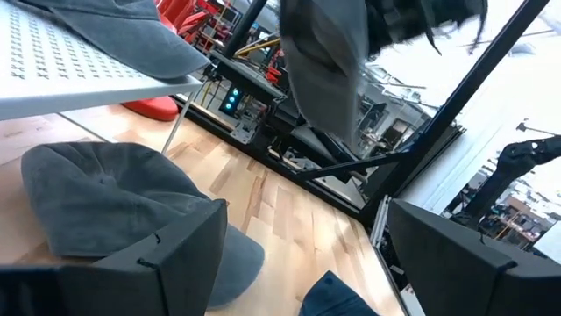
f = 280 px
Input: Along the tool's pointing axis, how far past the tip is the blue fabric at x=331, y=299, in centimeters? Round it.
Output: 16cm.
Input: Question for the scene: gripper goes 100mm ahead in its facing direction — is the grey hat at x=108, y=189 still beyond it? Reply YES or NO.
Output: YES.
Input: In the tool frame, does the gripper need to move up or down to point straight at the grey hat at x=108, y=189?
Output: Down.
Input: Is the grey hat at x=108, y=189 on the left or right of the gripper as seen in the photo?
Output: Left.
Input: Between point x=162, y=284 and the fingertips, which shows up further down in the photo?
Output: Point x=162, y=284.
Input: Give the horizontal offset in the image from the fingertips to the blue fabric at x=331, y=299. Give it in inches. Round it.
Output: Right: 2in.
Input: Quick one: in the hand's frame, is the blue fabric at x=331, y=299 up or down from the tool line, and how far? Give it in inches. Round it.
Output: Down: 8in.
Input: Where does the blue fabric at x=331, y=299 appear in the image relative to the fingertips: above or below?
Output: Below.
